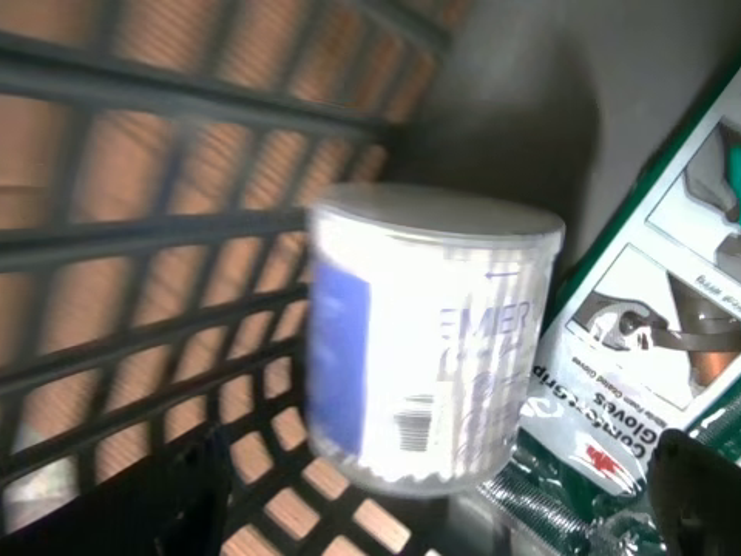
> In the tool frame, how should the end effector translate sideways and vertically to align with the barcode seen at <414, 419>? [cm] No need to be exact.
Left by 1 centimetre, down by 3 centimetres
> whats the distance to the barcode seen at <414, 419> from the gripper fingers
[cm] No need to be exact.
About 5 centimetres
